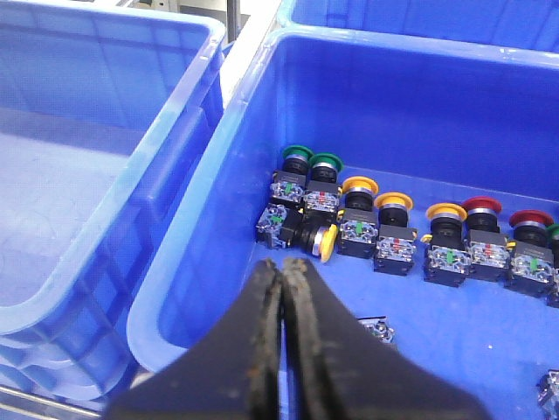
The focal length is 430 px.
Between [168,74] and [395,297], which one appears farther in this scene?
[168,74]

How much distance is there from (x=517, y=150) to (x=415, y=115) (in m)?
0.108

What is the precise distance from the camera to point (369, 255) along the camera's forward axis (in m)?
0.421

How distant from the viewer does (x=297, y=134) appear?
485 mm

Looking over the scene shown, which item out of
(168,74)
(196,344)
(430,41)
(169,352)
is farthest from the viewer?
(168,74)

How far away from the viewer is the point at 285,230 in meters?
0.412

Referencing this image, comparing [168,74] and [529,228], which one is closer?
[529,228]

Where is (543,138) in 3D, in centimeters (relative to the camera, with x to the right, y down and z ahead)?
(25.5, -5.0, 41.8)

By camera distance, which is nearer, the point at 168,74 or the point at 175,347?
the point at 175,347

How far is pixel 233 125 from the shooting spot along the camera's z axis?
0.316 meters

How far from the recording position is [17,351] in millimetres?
258

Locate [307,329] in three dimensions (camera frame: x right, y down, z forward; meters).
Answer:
(0.005, 0.026, 0.079)

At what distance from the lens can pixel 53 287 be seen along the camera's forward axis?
0.744 feet

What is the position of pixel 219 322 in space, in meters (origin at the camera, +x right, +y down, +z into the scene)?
(-0.012, 0.025, 0.083)

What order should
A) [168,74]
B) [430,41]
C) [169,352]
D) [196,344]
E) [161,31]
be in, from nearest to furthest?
[196,344]
[169,352]
[430,41]
[161,31]
[168,74]

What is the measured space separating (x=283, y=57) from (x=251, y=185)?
0.129m

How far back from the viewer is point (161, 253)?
242 mm

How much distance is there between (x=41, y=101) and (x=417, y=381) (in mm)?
595

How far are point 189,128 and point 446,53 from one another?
0.765 ft

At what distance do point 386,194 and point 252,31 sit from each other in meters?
0.374

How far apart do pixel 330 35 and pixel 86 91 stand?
29.8cm

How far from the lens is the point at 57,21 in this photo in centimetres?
44.7

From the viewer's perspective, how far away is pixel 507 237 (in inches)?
16.35
